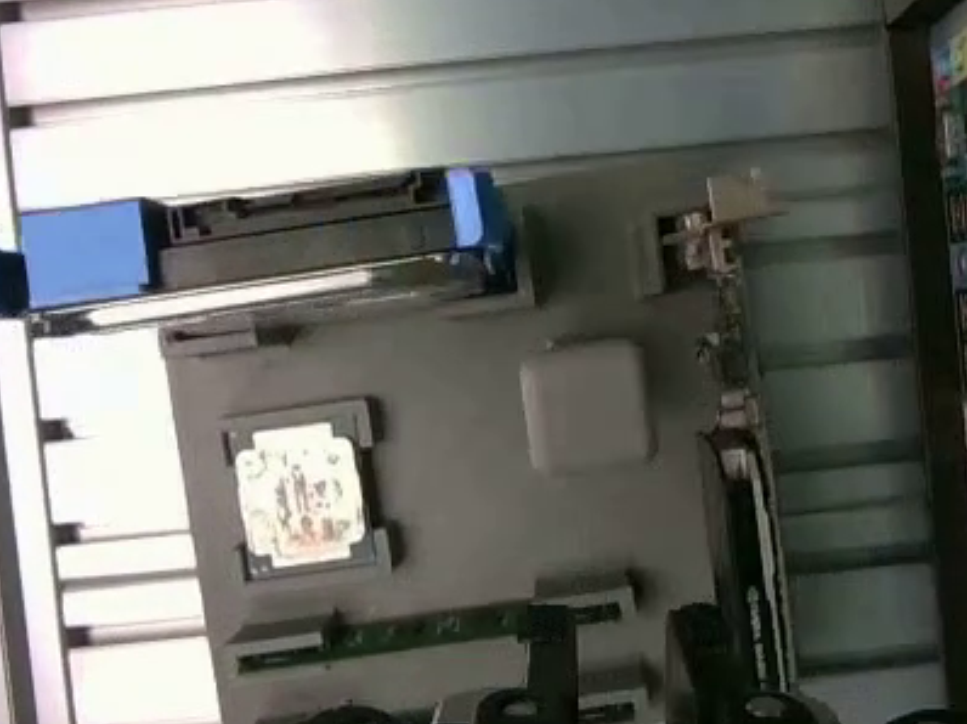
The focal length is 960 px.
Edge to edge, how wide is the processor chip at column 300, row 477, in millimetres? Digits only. 44
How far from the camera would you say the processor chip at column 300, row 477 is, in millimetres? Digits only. 342
